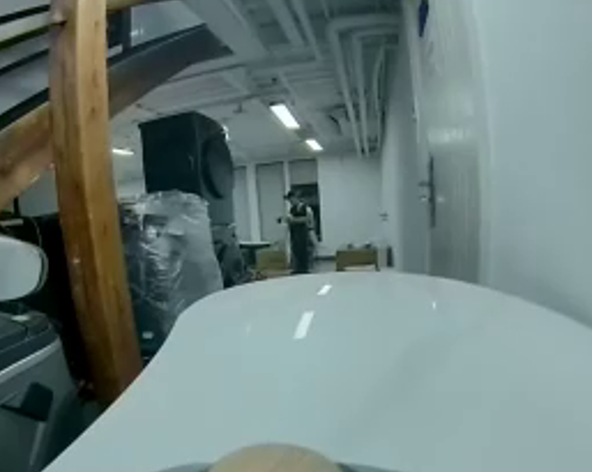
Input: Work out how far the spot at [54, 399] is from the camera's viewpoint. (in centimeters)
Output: ~69.4 cm
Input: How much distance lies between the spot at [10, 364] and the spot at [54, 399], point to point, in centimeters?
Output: ~14.7 cm
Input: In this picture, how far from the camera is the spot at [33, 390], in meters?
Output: ~0.651 m
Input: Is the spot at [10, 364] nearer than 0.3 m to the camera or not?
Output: No
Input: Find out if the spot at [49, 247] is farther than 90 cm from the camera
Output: Yes
